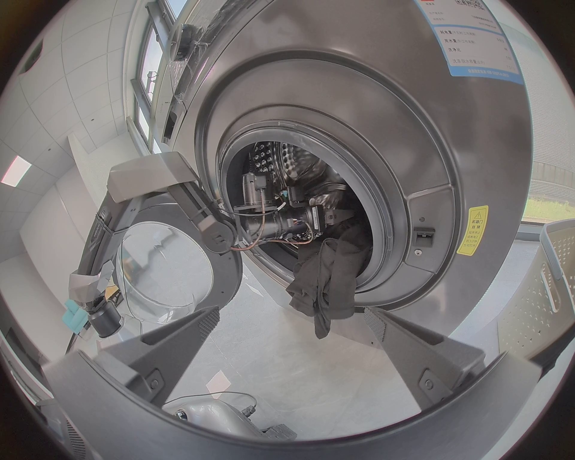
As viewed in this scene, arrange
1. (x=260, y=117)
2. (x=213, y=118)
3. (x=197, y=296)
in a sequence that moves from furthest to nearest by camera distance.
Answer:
(x=197, y=296), (x=213, y=118), (x=260, y=117)

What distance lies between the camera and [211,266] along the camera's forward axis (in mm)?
383

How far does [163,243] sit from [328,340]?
57.3 centimetres

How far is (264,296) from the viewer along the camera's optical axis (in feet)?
2.409

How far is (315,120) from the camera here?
122 mm

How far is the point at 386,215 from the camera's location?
135 millimetres

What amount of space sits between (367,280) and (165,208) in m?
0.424

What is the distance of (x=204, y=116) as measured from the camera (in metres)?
0.187

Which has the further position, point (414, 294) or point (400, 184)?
point (414, 294)

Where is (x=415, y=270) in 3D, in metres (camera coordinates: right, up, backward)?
(0.150, -0.048, -0.148)

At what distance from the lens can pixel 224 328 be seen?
2.142 ft

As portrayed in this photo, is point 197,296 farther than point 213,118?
Yes

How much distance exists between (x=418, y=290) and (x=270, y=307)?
0.630 m

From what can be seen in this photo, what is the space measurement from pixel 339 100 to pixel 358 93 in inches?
0.69

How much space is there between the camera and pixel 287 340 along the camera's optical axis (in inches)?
19.81

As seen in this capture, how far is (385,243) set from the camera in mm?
154

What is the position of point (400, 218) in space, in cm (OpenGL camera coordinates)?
(10.8, 1.0, -13.0)

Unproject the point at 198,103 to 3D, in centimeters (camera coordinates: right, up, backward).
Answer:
(-12.9, 18.2, -16.6)

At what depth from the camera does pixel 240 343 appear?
21.89 inches

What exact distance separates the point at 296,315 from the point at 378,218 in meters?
0.572

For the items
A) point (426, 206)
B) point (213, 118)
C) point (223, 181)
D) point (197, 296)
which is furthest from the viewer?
point (197, 296)

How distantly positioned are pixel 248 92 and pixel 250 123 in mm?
36

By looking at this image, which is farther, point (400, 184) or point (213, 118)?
point (213, 118)
